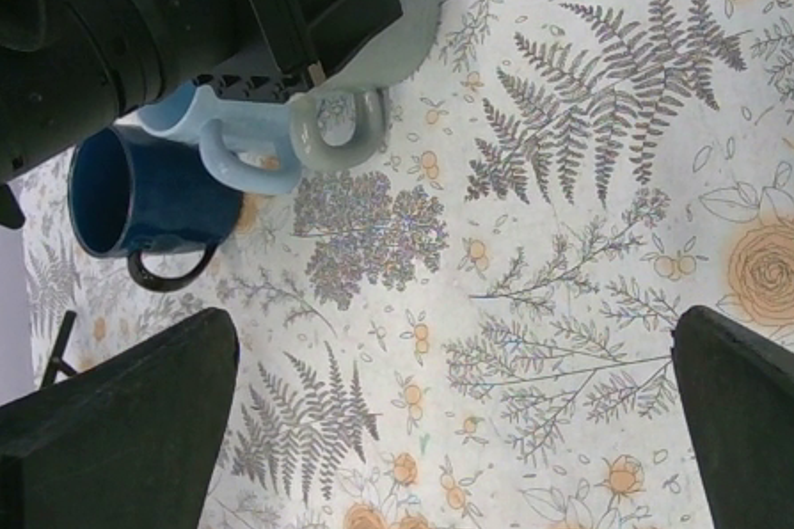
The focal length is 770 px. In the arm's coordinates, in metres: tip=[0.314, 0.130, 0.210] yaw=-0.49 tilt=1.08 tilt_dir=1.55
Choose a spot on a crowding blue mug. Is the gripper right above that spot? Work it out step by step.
Crowding blue mug: pixel (150, 205)
Going straight down, the gripper lands at: (790, 286)
Offset right in the picture: about -0.362 m
Offset up in the picture: about 0.044 m
Picture right, in the arm's axes = (cos(yaw), sin(yaw)) = (cos(-0.49), sin(-0.49)) = (0.882, -0.471)
Picture up, in the arm's axes = (-sin(yaw), cos(yaw)) = (0.471, 0.882)
Move = offset right * picture right + offset up * picture up = -0.362 * (0.882, -0.471) + 0.044 * (0.471, 0.882) = (-0.299, 0.209) m
New position = tip + move = (0.314, 0.130) + (-0.299, 0.209) = (0.015, 0.339) m
Distance to move = sqrt((-0.299)^2 + 0.209^2) = 0.365 m
Lined up (within 0.02 m)? 0.365 >= 0.02, so no
